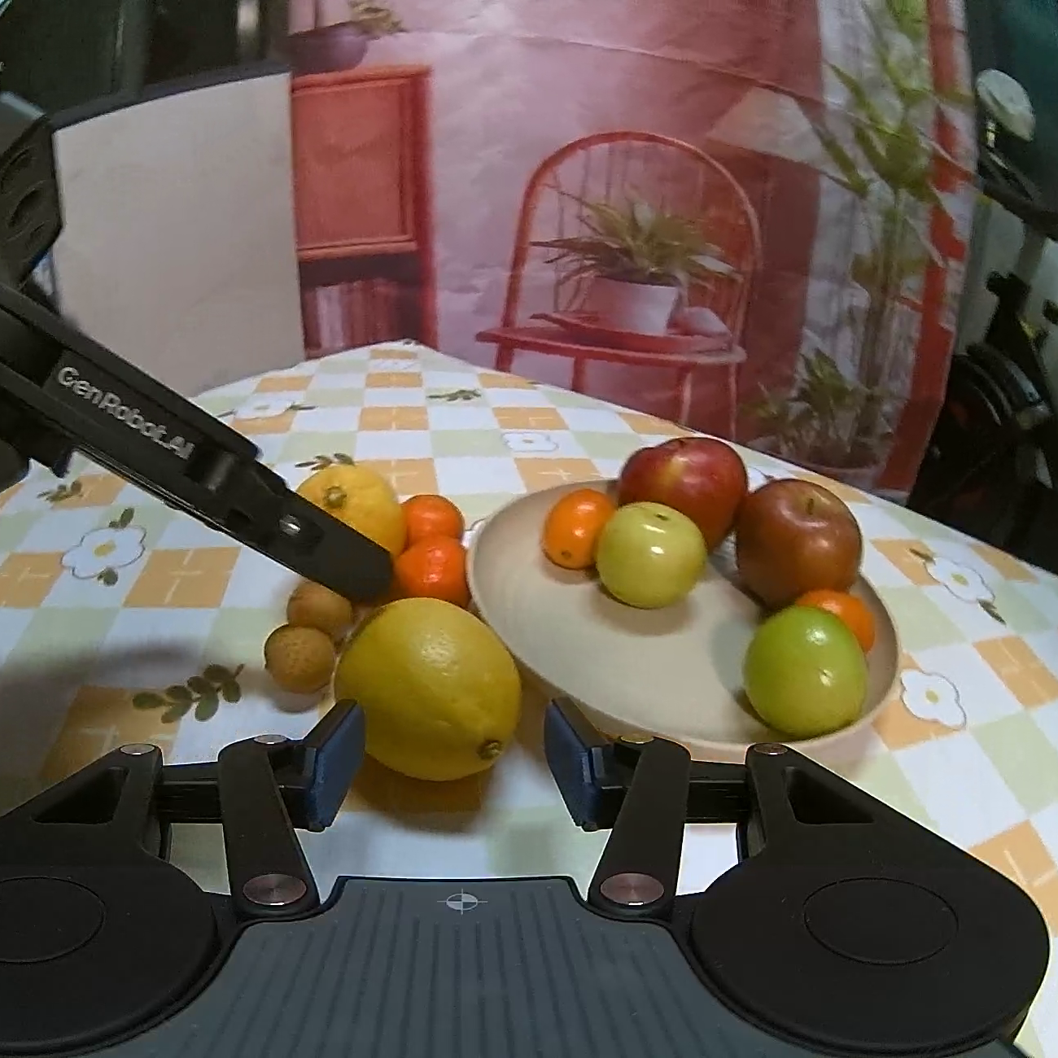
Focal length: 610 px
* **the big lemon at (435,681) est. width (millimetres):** 57
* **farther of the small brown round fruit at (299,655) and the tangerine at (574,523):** tangerine
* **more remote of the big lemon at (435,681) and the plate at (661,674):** plate
